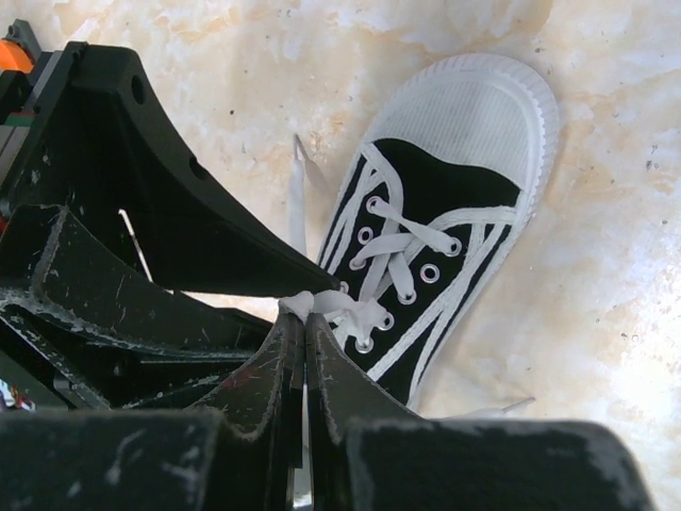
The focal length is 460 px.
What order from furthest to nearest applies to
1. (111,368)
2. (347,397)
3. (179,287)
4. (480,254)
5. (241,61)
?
(241,61) → (480,254) → (179,287) → (111,368) → (347,397)

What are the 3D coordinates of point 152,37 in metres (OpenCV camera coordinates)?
(-0.137, -0.158, 0.327)

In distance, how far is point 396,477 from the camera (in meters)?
0.031

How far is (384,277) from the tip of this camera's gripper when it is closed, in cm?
7.6

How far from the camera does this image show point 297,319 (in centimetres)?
13.4

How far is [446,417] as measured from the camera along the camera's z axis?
0.279m

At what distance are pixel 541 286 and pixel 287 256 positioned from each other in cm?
14.4

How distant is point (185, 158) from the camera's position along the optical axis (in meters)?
0.143

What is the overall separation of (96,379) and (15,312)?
43 millimetres

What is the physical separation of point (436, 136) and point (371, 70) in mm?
76

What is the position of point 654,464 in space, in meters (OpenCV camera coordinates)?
(0.156, 0.104, 0.234)

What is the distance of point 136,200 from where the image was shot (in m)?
0.143

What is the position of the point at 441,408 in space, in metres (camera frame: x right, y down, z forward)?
(0.060, 0.092, 0.280)

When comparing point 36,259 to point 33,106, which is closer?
point 36,259

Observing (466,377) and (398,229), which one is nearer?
(398,229)

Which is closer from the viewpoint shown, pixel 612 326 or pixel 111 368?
pixel 111 368

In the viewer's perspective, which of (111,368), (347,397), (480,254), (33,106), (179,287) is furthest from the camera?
(480,254)

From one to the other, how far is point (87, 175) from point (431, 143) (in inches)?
5.73

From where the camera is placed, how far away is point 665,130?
0.209 m

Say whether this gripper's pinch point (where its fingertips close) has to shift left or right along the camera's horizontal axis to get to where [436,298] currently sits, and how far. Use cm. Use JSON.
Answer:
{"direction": "right", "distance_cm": 5.5}

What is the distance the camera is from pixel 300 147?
11.40 inches

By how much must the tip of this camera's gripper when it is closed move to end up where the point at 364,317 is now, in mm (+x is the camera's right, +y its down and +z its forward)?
(22, 7, 62)

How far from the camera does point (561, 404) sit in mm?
249

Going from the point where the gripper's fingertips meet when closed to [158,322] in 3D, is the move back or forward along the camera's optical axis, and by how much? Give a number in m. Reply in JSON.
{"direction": "back", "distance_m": 0.031}

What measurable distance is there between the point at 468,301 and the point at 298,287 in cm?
8.9

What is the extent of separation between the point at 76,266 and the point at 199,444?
0.076m

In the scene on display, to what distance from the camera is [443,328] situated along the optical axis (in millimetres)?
214
